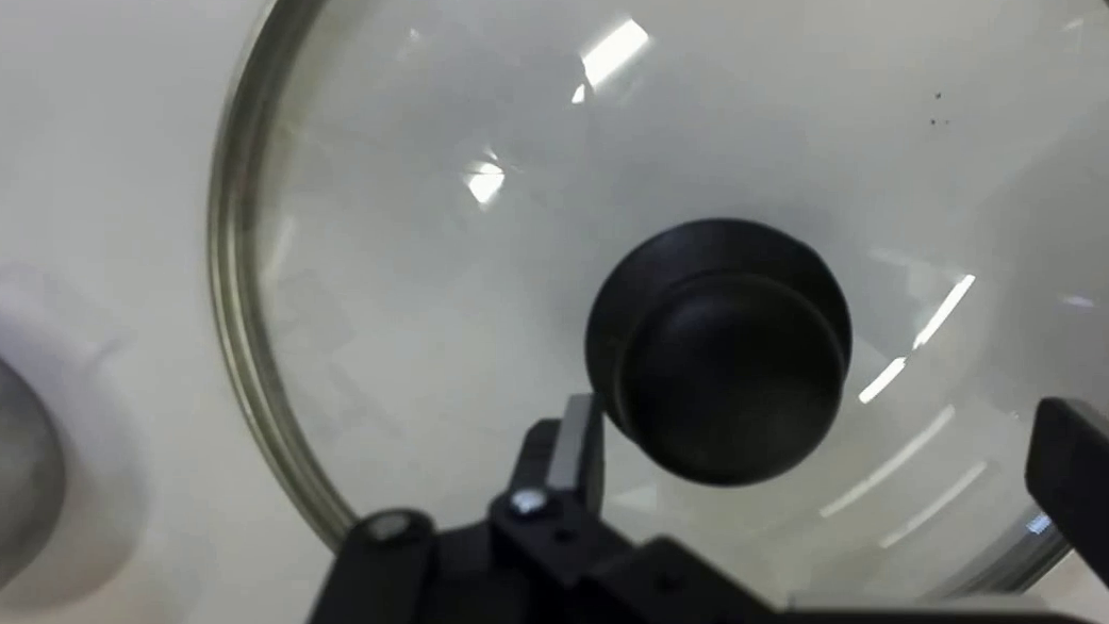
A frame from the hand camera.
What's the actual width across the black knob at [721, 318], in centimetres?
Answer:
I'd estimate 5.9 centimetres.
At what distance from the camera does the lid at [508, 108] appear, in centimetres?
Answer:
It's roughly 19.9 centimetres from the lens.
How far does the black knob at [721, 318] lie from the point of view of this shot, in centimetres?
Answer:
Its depth is about 16.4 centimetres.
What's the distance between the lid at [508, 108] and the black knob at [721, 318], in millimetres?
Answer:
approx 83 millimetres
